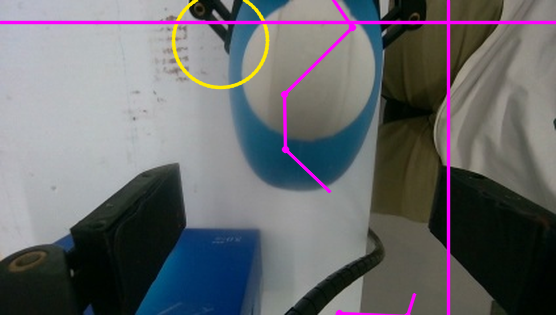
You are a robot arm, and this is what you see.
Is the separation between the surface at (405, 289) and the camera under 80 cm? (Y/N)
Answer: N
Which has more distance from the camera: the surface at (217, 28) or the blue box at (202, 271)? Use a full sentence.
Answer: When the blue box at (202, 271) and the surface at (217, 28) are compared by camera distance, the farther is the blue box at (202, 271).
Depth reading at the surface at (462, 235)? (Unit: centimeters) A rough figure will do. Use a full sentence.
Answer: Seen from the camera, the surface at (462, 235) lies at a depth of 8 cm.
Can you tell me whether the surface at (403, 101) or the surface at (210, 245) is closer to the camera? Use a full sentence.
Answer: Looking at the surface at (403, 101) and the surface at (210, 245), the camera sits closer to the surface at (210, 245).
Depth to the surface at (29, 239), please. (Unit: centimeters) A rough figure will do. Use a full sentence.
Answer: The range from the camera to the surface at (29, 239) is 39 cm.
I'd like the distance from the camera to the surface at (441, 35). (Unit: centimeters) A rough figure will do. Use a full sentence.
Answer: Seen from the camera, the surface at (441, 35) lies at a depth of 40 cm.
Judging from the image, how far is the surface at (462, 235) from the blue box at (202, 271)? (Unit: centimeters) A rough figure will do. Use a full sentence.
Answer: The distance separating the surface at (462, 235) and the blue box at (202, 271) is roughly 26 cm.
